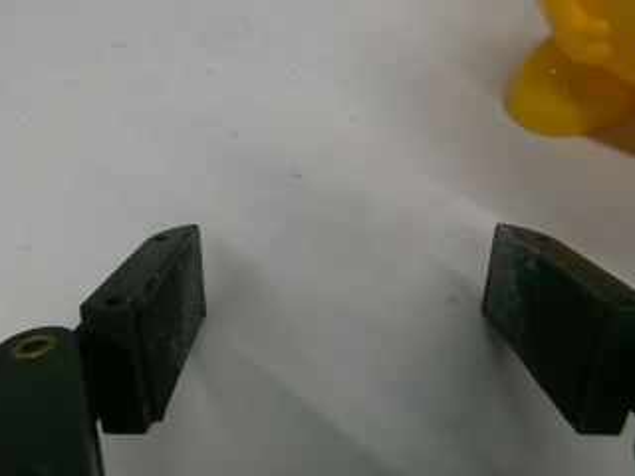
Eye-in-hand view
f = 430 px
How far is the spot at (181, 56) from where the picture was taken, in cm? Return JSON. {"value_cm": 15}
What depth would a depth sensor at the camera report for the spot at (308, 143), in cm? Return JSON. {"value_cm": 13}
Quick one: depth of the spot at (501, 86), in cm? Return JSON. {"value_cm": 14}
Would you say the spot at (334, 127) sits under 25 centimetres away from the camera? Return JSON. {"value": true}
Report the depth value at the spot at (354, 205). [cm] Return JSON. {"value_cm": 12}
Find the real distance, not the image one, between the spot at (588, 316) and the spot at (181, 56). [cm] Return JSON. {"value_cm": 14}
